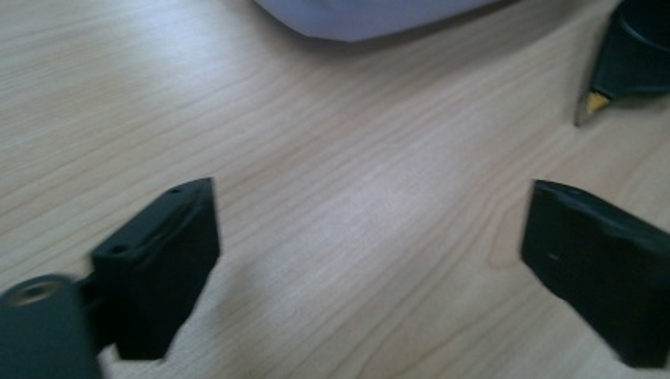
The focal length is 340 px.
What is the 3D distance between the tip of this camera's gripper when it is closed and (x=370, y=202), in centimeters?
1.7

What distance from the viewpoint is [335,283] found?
112 mm

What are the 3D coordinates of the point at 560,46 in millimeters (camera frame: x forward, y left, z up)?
(181, -120, 76)

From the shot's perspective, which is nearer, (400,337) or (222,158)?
(400,337)

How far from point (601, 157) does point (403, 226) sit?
9.4 centimetres

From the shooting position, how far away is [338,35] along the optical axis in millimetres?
147

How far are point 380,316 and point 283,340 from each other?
1.19 inches

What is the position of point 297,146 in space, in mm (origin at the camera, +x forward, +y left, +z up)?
(139, 15, 18)

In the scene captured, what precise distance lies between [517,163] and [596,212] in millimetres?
75

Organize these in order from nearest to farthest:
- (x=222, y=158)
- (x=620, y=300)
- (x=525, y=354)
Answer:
(x=620, y=300) → (x=525, y=354) → (x=222, y=158)

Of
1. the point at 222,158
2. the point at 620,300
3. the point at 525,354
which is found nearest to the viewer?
the point at 620,300

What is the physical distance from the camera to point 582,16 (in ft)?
0.645

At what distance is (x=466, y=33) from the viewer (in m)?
0.183

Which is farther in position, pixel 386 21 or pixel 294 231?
pixel 386 21

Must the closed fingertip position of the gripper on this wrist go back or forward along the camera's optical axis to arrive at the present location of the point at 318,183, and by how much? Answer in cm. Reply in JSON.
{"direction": "forward", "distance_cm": 1.9}

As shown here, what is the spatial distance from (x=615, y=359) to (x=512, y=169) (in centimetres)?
7.0

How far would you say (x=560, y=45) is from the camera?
0.597 feet

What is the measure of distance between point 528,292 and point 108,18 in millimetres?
230

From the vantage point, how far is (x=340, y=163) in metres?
0.136

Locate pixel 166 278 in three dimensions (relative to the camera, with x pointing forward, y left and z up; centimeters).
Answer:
(6.8, 3.4, -1.8)

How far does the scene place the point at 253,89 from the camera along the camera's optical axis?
15.5cm

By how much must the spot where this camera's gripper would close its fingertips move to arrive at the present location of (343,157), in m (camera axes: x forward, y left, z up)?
(0.026, 0.006, 0.015)

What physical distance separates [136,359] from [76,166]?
0.097 meters

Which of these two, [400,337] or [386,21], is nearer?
[400,337]

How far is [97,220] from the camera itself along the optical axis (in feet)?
0.391

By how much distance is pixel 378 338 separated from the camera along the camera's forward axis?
0.103 m

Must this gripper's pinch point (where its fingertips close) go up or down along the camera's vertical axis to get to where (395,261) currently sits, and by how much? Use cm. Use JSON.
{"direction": "down", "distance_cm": 2.2}
